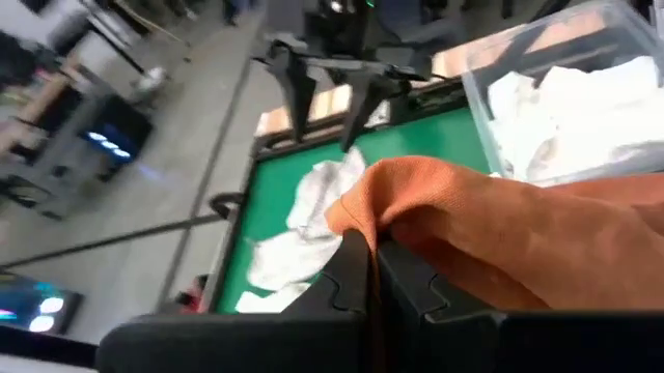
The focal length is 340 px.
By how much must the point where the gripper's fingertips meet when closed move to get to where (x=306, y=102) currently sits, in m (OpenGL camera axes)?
(-0.040, 0.112, -0.244)

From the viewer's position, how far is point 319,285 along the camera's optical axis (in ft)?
0.224

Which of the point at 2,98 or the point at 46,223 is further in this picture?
the point at 46,223

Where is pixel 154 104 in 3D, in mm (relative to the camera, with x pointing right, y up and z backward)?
(-2205, 1048, -4059)

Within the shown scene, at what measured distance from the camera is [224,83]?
136.68 inches

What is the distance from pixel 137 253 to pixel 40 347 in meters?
1.013

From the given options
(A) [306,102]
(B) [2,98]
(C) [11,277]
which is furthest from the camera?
(B) [2,98]

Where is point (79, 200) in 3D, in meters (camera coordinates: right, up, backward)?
(-2.608, -0.106, -3.387)

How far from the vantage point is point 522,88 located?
400 mm

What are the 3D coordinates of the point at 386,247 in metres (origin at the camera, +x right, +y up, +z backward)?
(0.014, -0.015, -0.090)

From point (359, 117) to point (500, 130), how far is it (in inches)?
7.45

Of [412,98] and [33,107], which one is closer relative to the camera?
[412,98]

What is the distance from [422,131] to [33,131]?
11.943ft

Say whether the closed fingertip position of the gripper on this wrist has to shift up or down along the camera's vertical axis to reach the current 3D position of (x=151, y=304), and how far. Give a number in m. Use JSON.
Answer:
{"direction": "down", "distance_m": 0.673}

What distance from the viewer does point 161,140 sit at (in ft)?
11.097

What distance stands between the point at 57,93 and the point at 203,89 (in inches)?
50.52

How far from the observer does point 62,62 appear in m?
3.165

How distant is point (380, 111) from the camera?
2.287ft

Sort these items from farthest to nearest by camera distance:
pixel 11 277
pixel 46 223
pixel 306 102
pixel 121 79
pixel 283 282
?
pixel 121 79
pixel 46 223
pixel 11 277
pixel 283 282
pixel 306 102

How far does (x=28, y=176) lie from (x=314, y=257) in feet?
11.325

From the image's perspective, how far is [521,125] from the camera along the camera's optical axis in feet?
1.220

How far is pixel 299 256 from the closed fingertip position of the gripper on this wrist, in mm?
475

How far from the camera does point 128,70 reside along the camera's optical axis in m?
4.543

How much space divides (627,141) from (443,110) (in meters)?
0.341

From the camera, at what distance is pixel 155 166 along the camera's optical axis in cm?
310.2

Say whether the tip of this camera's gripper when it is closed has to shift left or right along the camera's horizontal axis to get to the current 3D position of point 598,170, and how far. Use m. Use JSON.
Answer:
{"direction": "right", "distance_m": 0.262}

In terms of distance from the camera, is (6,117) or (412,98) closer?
(412,98)
